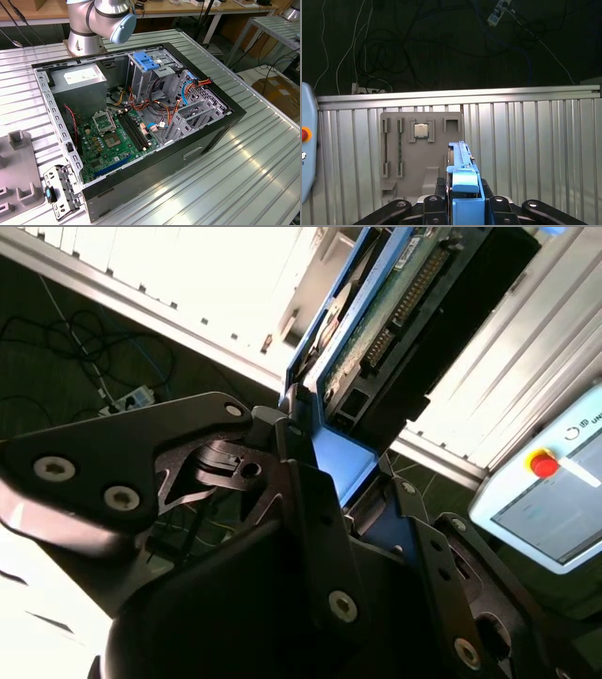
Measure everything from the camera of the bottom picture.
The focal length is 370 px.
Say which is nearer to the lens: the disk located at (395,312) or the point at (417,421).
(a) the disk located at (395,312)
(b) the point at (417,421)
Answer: a
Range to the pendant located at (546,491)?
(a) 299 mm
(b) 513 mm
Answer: b
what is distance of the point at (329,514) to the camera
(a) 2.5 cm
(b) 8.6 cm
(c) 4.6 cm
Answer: b
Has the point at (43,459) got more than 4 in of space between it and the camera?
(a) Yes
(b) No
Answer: b
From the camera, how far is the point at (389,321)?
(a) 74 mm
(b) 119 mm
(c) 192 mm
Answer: b
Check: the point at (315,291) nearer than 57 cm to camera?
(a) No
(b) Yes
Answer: b
